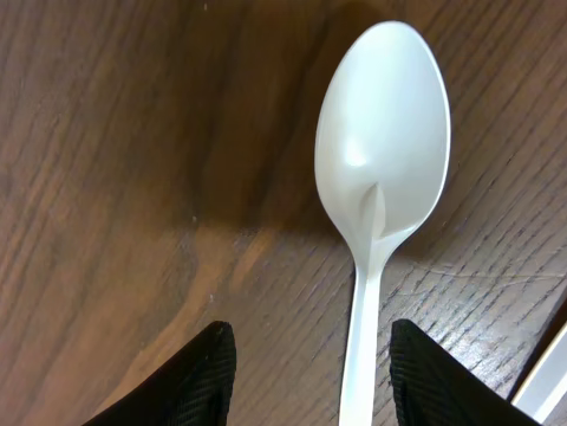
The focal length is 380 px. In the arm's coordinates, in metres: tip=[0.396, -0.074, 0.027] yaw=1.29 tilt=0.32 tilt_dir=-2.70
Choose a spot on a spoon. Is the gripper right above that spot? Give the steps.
Spoon: at (382, 142)
Where the gripper would land: (330, 292)
Error right in the picture ≈ 0.016 m
Error up in the picture ≈ 0.050 m
Picture right, in the arm's axes = (cos(yaw), sin(yaw)) = (cos(1.29), sin(1.29)) = (0.277, 0.961)
Picture up, in the arm's axes = (-sin(yaw), cos(yaw)) = (-0.961, 0.277)
Move = error right × picture right + error up × picture up = 0.016 × (0.277, 0.961) + 0.050 × (-0.961, 0.277) = (-0.044, 0.029) m
Goal = tip + move = (0.396, -0.074) + (-0.044, 0.029) = (0.352, -0.045) m
Distance to move = √((-0.044)² + 0.029²) = 0.053 m
Lined up (within 0.02 m)? 0.053 ≥ 0.02, so no
